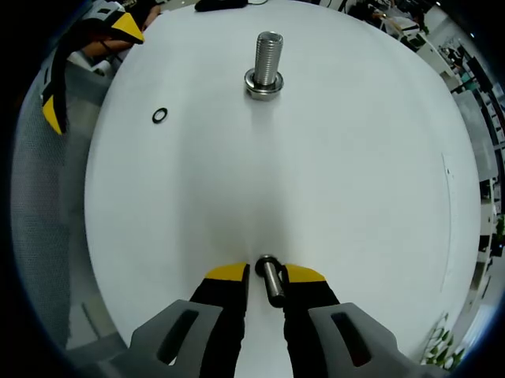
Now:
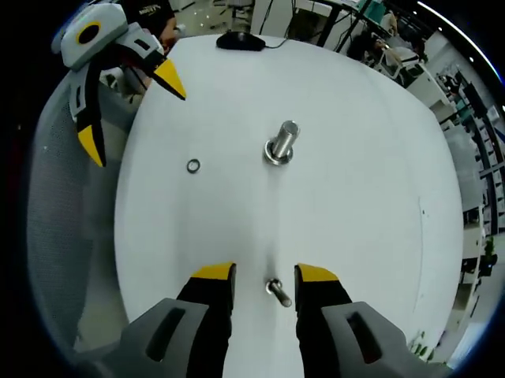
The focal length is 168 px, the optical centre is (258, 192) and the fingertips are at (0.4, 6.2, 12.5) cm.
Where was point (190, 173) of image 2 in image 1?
[156, 124]
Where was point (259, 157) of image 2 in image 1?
[240, 92]
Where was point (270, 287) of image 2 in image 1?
[259, 269]
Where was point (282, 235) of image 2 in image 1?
[280, 191]
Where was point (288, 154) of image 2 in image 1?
[276, 82]
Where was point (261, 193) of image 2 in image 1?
[244, 134]
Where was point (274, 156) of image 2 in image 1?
[257, 84]
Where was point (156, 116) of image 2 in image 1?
[128, 80]
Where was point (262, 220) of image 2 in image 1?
[247, 171]
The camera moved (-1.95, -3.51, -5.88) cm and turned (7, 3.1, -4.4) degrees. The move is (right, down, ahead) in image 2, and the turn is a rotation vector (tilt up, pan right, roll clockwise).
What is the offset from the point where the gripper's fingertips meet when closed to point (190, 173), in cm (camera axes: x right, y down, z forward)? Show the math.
Match in image 1: (156, 124)
Lens distortion: too large to triangulate
Depth ≈ 19.5 cm
Right of the camera ≈ -8.4 cm
Down from the camera ≈ -2.4 cm
From the fingertips = (right, down, depth) − fingertips = (-8.4, -2.4, 19.5) − (0.4, 6.2, 12.5) = (-8.8, -8.6, 7.0) cm
Between the fingers? no
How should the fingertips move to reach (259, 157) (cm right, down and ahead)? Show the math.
Match in image 1: (240, 92)
Lens distortion: too large to triangulate
Depth ≈ 21.2 cm
Right of the camera ≈ 0.2 cm
Down from the camera ≈ -4.6 cm
From the fingertips = (right, down, depth) − fingertips = (0.2, -4.6, 21.2) − (0.4, 6.2, 12.5) = (-0.2, -10.8, 8.7) cm
Between the fingers? no
